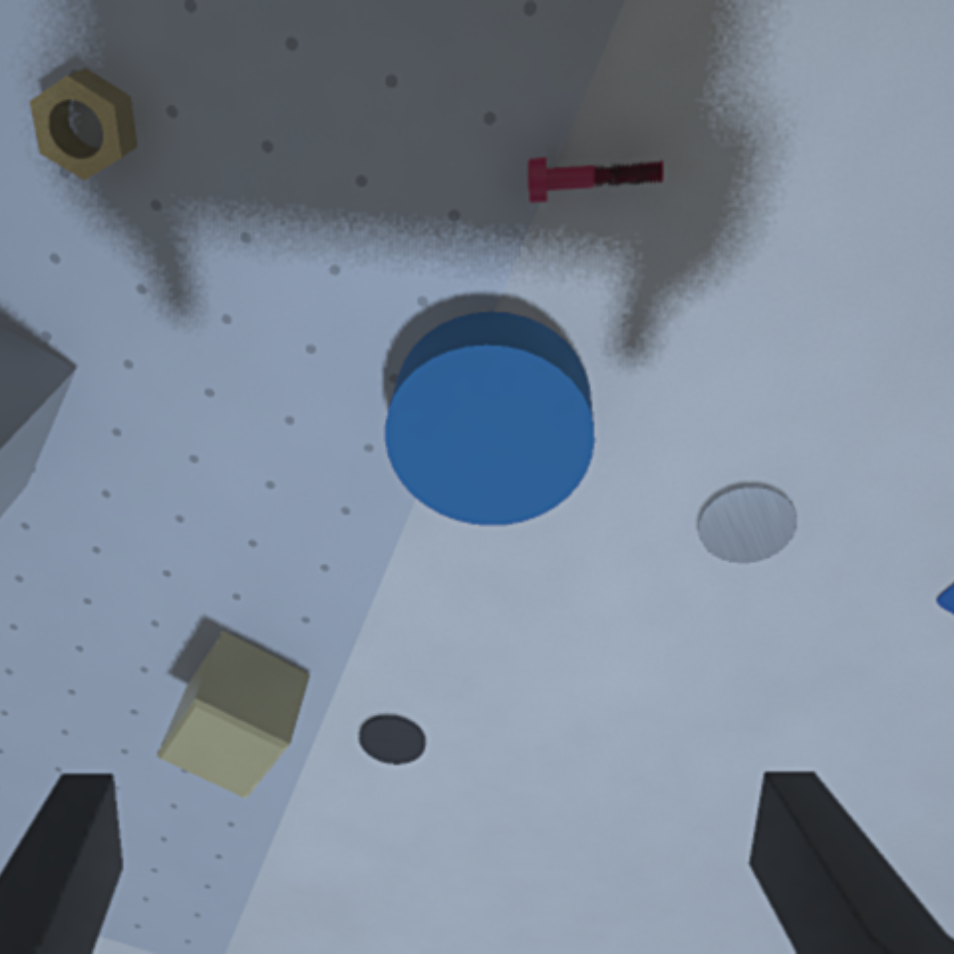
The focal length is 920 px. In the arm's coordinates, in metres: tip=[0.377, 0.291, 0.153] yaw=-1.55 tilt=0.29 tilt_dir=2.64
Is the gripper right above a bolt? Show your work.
Bolt: pixel (587, 175)
Spot straight below the gripper: (479, 454)
Offset right in the image ~ 0.017 m
Offset up in the image ~ 0.064 m
Image right, in the arm's axes = (cos(yaw), sin(yaw)) = (cos(-1.55), sin(-1.55)) = (0.021, -1.000)
Image up, in the arm's axes = (-sin(yaw), cos(yaw)) = (1.000, 0.021)
Move = offset right * image right + offset up * image up = 0.017 * (0.021, -1.000) + 0.064 * (1.000, 0.021) = (0.064, -0.016) m
Target = tip + move = (0.377, 0.291) + (0.064, -0.016) = (0.441, 0.275) m
Distance to move = sqrt(0.064**2 + (-0.016)**2) = 0.066 m
Lined up (within 0.02 m)? 0.066 >= 0.02, so no
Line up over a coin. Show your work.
Coin: pixel (748, 523)
Spot straight below the gripper: (479, 454)
Offset right in the image ~ 0.072 m
Offset up in the image ~ -0.027 m
Image right, in the arm's axes = (cos(yaw), sin(yaw)) = (cos(-1.55), sin(-1.55)) = (0.021, -1.000)
Image up, in the arm's axes = (-sin(yaw), cos(yaw)) = (1.000, 0.021)
Move = offset right * image right + offset up * image up = 0.072 * (0.021, -1.000) + (-0.027) * (1.000, 0.021) = (-0.025, -0.073) m
Target = tip + move = (0.377, 0.291) + (-0.025, -0.073) = (0.352, 0.218) m
Distance to move = sqrt((-0.025)**2 + (-0.073)**2) = 0.077 m
Lined up already (within 0.02 m)? 0.077 >= 0.02, so no
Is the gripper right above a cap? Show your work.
Cap: pixel (491, 420)
Spot straight below the gripper: (479, 454)
Offset right in the image ~ 0.002 m
Offset up in the image ~ 0.010 m
Image right, in the arm's axes = (cos(yaw), sin(yaw)) = (cos(-1.55), sin(-1.55)) = (0.021, -1.000)
Image up, in the arm's axes = (-sin(yaw), cos(yaw)) = (1.000, 0.021)
Move = offset right * image right + offset up * image up = 0.002 * (0.021, -1.000) + 0.010 * (1.000, 0.021) = (0.010, -0.002) m
Target = tip + move = (0.377, 0.291) + (0.010, -0.002) = (0.387, 0.289) m
Distance to move = sqrt(0.010**2 + (-0.002)**2) = 0.010 m
Lined up (within 0.02 m)? 0.010 < 0.02, so yes
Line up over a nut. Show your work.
Nut: pixel (60, 128)
Spot straight below the gripper: (479, 454)
Offset right in the image ~ -0.101 m
Offset up in the image ~ 0.067 m
Image right, in the arm's axes = (cos(yaw), sin(yaw)) = (cos(-1.55), sin(-1.55)) = (0.021, -1.000)
Image up, in the arm's axes = (-sin(yaw), cos(yaw)) = (1.000, 0.021)
Move = offset right * image right + offset up * image up = -0.101 * (0.021, -1.000) + 0.067 * (1.000, 0.021) = (0.065, 0.102) m
Target = tip + move = (0.377, 0.291) + (0.065, 0.102) = (0.442, 0.393) m
Distance to move = sqrt(0.065**2 + 0.102**2) = 0.121 m
Lined up already (within 0.02 m)? 0.121 >= 0.02, so no
